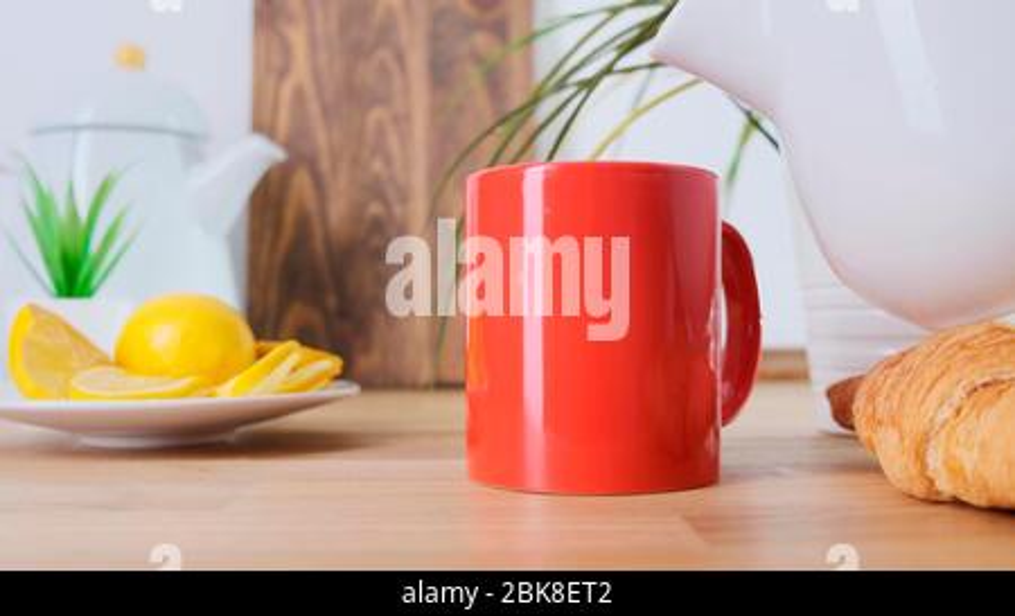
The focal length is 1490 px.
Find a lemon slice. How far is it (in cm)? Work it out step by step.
Pixel: (129, 386)
Opposite edges: (71, 384), (201, 386)
Apparent size = sqrt((201 - 71)**2 + (386 - 384)**2) = 130 px
True size ~ 4.9 cm
Depth = focal length * true size / apparent size = 1490 * 4.9 / 130 = 56.2 cm
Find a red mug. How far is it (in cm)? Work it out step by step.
Pixel: (632, 355)
Opposite edges: (603, 493), (605, 163)
Apparent size = sqrt((605 - 603)**2 + (493 - 163)**2) = 330 px
True size ~ 10.4 cm
Depth = focal length * true size / apparent size = 1490 * 10.4 / 330 = 47.0 cm
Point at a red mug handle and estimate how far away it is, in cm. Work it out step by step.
Pixel: (738, 323)
Opposite edges: (727, 425), (738, 233)
Apparent size = sqrt((738 - 727)**2 + (425 - 233)**2) = 192 px
True size ~ 6.7 cm
Depth = focal length * true size / apparent size = 1490 * 6.7 / 192 = 52.0 cm
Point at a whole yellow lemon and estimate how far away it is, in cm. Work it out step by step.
Pixel: (186, 339)
Opposite edges: (120, 339), (253, 341)
Apparent size = sqrt((253 - 120)**2 + (341 - 339)**2) = 133 px
True size ~ 5.2 cm
Depth = focal length * true size / apparent size = 1490 * 5.2 / 133 = 58.3 cm
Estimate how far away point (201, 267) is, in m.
0.817
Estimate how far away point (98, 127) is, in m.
0.796
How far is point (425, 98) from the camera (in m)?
0.911
